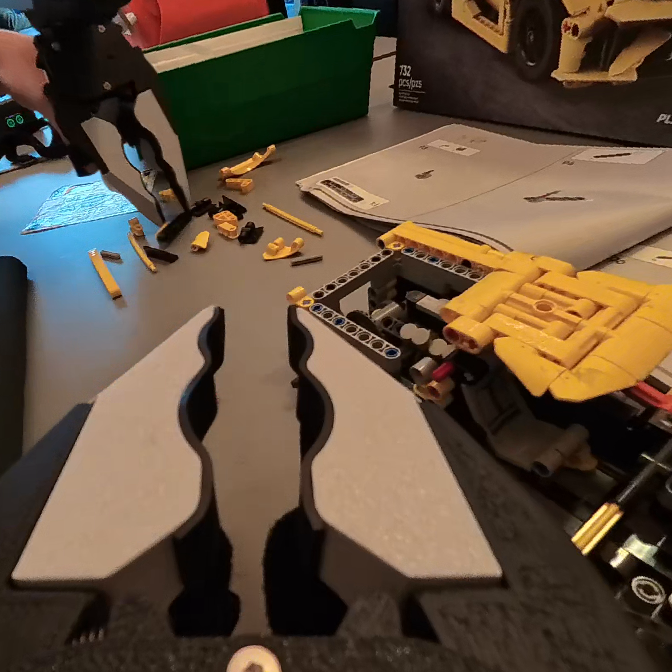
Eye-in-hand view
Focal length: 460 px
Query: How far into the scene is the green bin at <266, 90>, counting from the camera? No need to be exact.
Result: 51cm.
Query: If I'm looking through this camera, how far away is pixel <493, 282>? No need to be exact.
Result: 19cm.
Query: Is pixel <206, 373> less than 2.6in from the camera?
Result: No.
